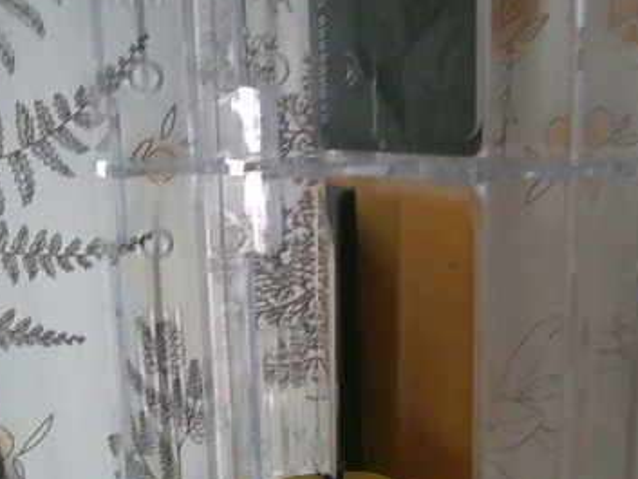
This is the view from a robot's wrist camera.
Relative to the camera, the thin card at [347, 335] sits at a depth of 123 mm.
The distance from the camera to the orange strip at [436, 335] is 103 mm.
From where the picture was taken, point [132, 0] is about 152 mm away.
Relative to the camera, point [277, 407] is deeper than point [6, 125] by 24 mm.
